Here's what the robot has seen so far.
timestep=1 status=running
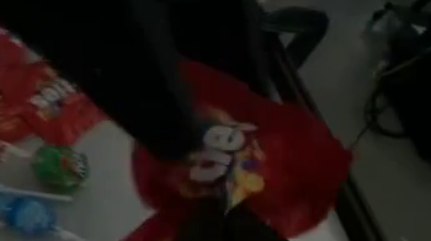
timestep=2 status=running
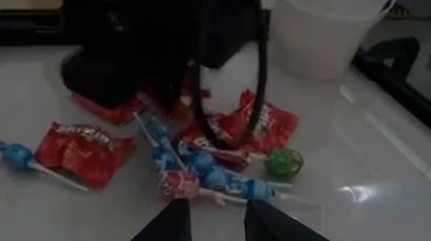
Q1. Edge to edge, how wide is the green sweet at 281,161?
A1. 31 mm

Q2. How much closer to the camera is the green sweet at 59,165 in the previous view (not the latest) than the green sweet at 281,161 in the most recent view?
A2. 121 mm

